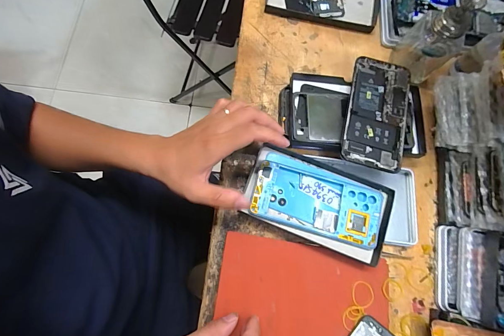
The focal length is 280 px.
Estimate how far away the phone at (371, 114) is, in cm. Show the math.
Edges: (385, 61), (368, 166)
True span parallel to the image plane ≈ 13.9 cm
Span in the image = √((385 − 368)² + (166 − 61)²) = 106 px
Depth = focal length × true span / span in the image = 280 × 13.9 / 106 = 36.7 cm
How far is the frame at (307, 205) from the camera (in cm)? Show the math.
Edges: (251, 178), (382, 224)
True span parallel to the image plane ≈ 17.3 cm
Span in the image = √((382 − 251)² + (224 − 178)²) = 139 px
Depth = focal length × true span / span in the image = 280 × 17.3 / 139 = 34.8 cm
